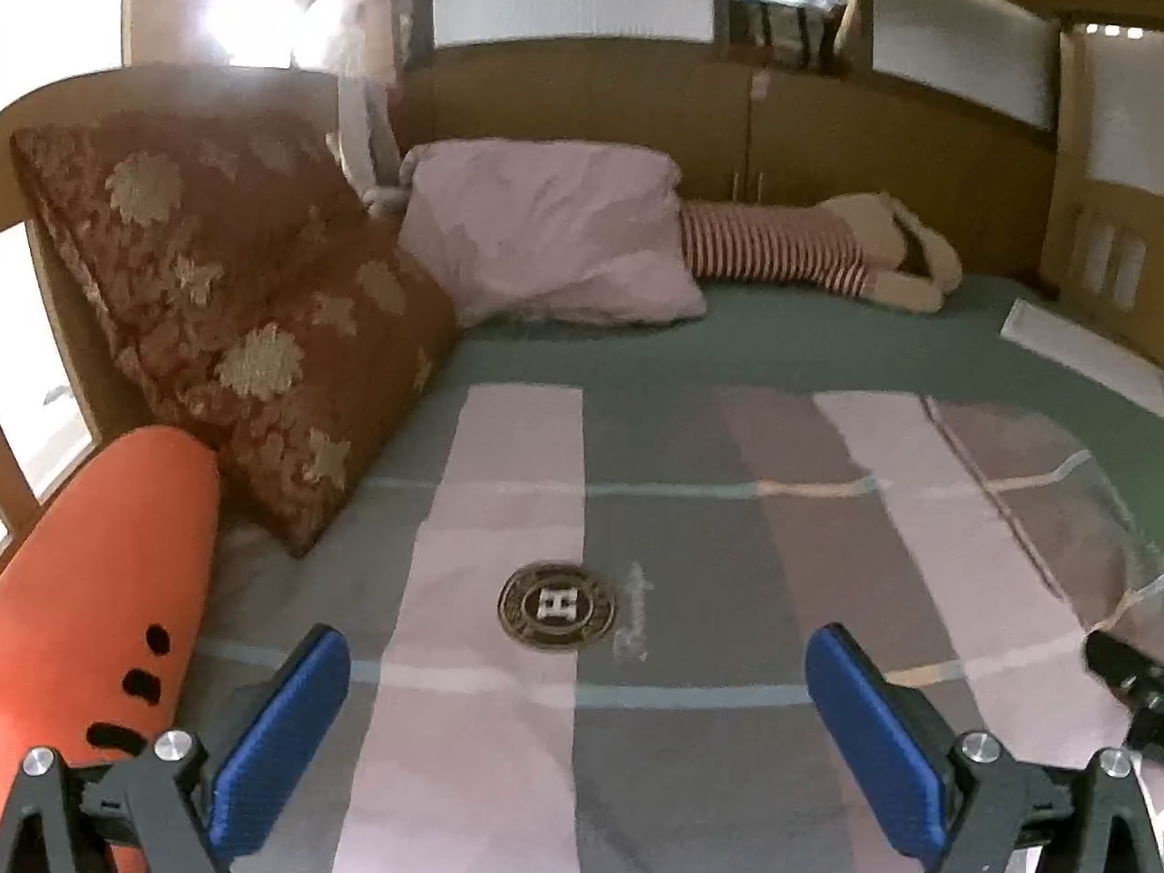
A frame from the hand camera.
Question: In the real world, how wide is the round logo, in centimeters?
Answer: About 8.1 cm.

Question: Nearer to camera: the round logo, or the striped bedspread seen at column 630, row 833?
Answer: The striped bedspread.

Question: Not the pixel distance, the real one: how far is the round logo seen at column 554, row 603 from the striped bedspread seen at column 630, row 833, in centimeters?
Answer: About 17.2 cm.

